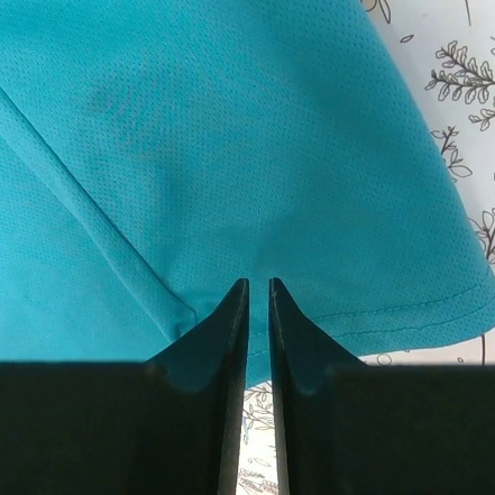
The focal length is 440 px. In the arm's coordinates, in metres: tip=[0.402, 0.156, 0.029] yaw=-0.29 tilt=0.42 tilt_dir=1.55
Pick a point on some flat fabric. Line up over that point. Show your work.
Flat fabric: pixel (183, 125)
Where the gripper would land: (261, 273)
Gap right in the image ≈ -0.025 m
Gap up in the image ≈ 0.052 m
Image right, in the arm's axes = (cos(yaw), sin(yaw)) = (cos(-0.29), sin(-0.29)) = (0.958, -0.286)
Image up, in the arm's axes = (-sin(yaw), cos(yaw)) = (0.286, 0.958)
Move = gap right · image right + gap up · image up = -0.025 · (0.958, -0.286) + 0.052 · (0.286, 0.958) = (-0.009, 0.057) m
Target = tip + move = (0.402, 0.156) + (-0.009, 0.057) = (0.393, 0.213) m
Distance to move = √((-0.009)² + 0.057²) = 0.058 m
Lined up before the move (within 0.02 m)? 0.058 ≥ 0.02, so no
